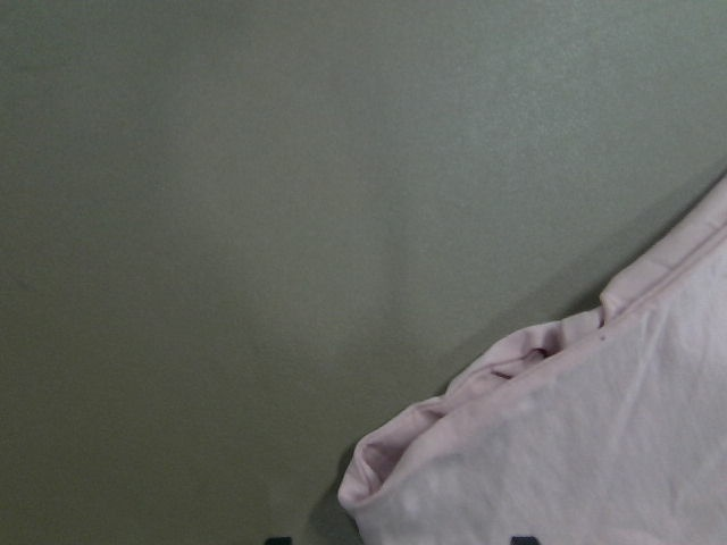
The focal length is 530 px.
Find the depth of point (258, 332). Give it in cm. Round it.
17
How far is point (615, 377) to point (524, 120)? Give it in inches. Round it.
4
